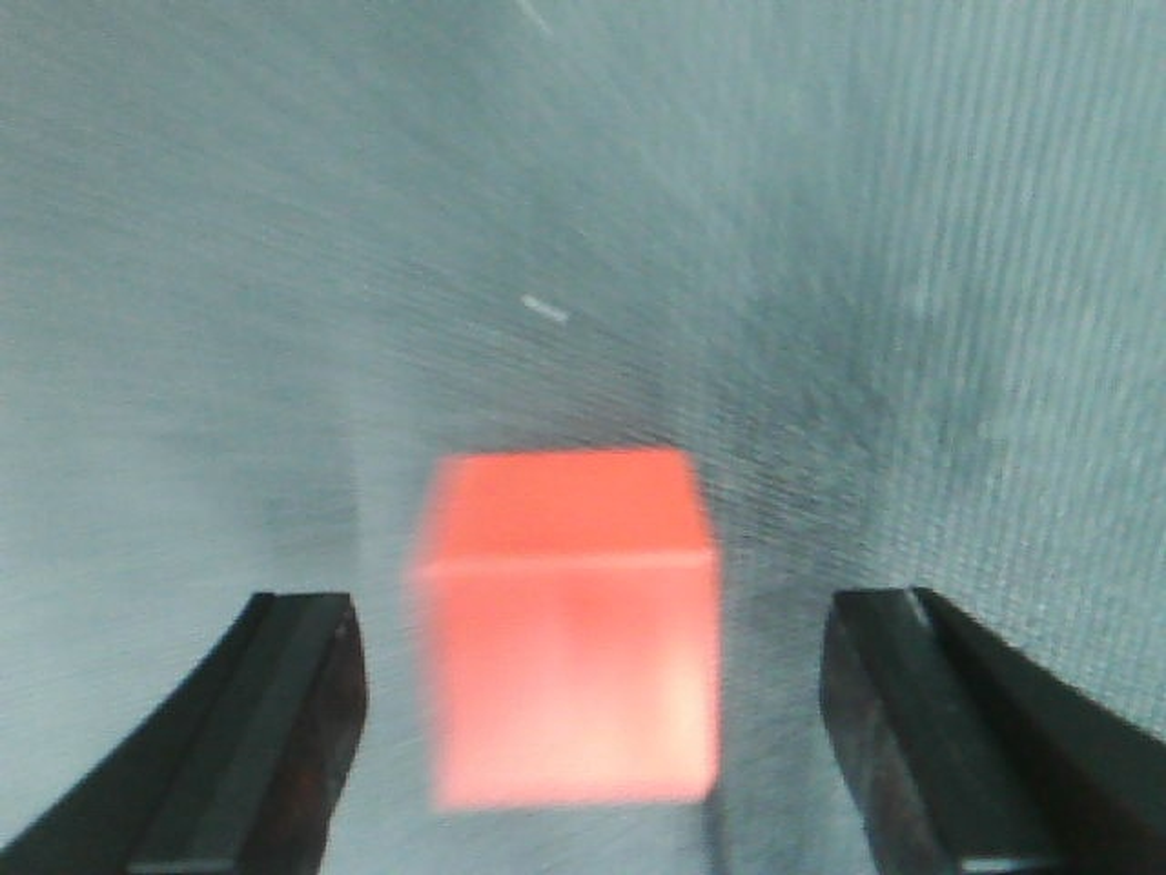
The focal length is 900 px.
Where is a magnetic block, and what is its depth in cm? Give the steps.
Location: (569, 578)
Edge pixels: (425, 632), (716, 622)
Size in pixels = √((716 − 425)² + (632 − 622)²) = 291 px
Real size ≈ 3.6 cm
Depth = focal length × real size ÷ size in pixels = 900 × 3.6 ÷ 291 = 11.1 cm
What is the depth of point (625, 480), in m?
0.13
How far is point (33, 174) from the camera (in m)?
0.13
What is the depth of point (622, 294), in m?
0.14
